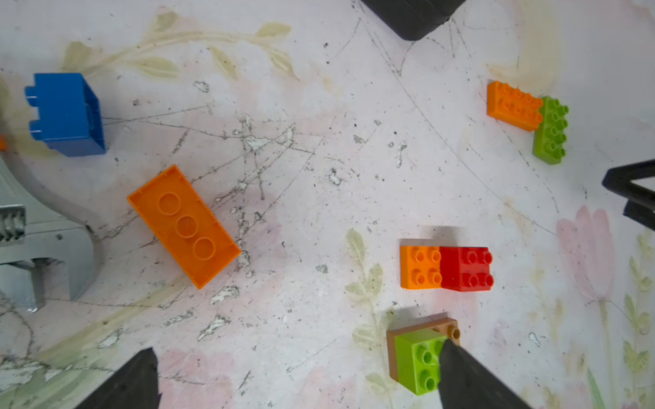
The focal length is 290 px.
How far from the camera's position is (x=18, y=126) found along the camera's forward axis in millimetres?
142

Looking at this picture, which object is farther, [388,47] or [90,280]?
[388,47]

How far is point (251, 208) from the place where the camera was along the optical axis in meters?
0.195

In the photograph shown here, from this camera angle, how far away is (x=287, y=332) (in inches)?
7.79

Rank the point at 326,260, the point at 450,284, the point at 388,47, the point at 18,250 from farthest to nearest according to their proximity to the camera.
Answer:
the point at 388,47 → the point at 450,284 → the point at 326,260 → the point at 18,250

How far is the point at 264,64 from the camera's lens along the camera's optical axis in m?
0.209

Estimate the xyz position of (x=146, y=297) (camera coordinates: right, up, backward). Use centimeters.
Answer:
(-10.7, -5.1, -16.2)

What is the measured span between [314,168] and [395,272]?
0.102 metres

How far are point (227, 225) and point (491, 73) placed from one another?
0.300m

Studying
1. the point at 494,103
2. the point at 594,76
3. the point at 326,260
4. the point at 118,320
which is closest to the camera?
the point at 118,320

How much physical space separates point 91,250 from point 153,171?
0.173 ft

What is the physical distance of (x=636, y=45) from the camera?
1.504 ft

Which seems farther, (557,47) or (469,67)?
(557,47)

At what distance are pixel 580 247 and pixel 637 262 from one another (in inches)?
4.45

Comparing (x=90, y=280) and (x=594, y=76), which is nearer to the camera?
(x=90, y=280)

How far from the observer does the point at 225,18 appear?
0.651 feet

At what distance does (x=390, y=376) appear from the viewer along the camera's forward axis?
0.751 feet

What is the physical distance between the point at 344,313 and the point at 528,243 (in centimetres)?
21.4

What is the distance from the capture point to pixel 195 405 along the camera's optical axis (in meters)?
0.169

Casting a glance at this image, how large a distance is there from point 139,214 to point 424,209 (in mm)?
215

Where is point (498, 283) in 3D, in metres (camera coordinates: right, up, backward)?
(0.158, -0.069, -0.291)

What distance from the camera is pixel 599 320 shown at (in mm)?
352

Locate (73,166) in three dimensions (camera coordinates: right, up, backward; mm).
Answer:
(-144, 20, -152)
